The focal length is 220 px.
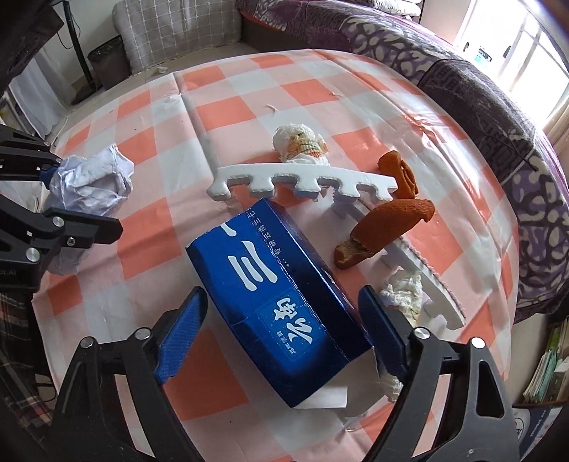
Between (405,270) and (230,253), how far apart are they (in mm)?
116

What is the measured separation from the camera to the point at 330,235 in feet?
0.527

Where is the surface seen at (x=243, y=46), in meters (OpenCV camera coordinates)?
(-0.231, -1.032, 0.872)

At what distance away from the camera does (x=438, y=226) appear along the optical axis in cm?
17.1

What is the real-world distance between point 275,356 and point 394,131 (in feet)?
0.828

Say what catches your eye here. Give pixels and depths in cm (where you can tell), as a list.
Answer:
- blue carton [277,302]: 10.6 cm
- purple sofa [480,107]
- white notched foam strip [302,181]: 13.1 cm
- orange-and-white checked tablecloth [221,117]: 20.5 cm

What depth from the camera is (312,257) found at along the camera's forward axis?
4.88 inches

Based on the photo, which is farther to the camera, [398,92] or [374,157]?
[398,92]

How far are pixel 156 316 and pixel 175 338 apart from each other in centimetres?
7.3

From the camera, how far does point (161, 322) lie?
7.5 centimetres

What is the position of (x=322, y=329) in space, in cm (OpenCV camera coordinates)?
(1.9, 5.0, 10.3)

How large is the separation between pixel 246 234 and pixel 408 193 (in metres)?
0.140

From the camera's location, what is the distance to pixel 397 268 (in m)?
0.150

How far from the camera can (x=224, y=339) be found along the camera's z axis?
12.5 cm

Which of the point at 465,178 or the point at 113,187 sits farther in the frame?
the point at 465,178

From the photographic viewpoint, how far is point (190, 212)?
6.27 inches

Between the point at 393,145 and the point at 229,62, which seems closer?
the point at 393,145

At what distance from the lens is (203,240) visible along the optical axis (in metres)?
0.112
